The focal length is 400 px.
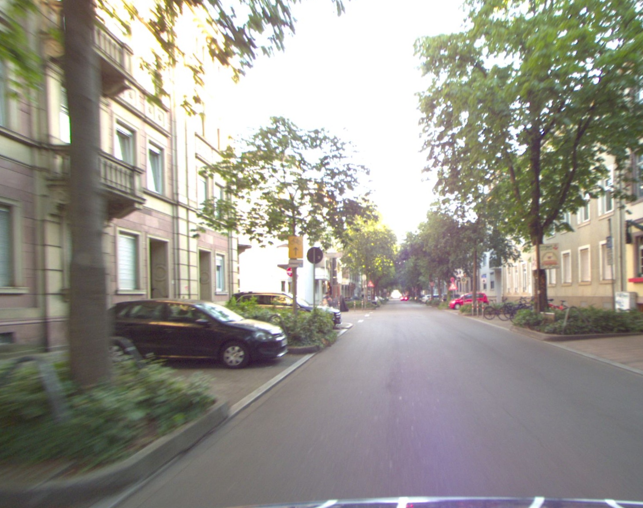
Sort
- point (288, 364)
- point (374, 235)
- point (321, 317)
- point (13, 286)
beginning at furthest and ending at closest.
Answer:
point (374, 235)
point (321, 317)
point (13, 286)
point (288, 364)

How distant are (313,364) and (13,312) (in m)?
6.84

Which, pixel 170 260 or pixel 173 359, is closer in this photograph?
pixel 173 359

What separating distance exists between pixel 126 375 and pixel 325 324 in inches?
333

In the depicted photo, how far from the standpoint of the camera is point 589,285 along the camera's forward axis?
20.2 metres

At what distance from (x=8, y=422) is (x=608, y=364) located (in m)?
9.48

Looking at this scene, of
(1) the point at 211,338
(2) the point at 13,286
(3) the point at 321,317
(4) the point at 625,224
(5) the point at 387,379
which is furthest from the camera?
(4) the point at 625,224

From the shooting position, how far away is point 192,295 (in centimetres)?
1835

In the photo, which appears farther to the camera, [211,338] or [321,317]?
[321,317]

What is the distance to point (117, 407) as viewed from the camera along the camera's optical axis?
4.64 m

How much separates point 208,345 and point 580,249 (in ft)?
71.5

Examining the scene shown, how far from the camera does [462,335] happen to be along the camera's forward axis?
1405cm

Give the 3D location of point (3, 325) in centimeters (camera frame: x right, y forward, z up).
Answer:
(-674, 1037, -167)

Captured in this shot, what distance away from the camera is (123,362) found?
5185 millimetres

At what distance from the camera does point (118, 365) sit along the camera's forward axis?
200 inches

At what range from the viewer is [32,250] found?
1134 cm

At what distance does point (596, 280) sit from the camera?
63.7 feet

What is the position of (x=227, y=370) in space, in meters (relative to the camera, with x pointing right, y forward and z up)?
(-1.82, 8.65, -2.43)

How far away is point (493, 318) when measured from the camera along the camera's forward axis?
19866mm

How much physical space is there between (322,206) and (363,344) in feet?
15.1

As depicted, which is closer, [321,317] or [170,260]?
[321,317]

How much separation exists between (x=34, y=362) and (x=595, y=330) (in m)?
14.8

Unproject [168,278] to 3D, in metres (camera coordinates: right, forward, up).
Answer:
(-5.67, 17.26, -1.05)
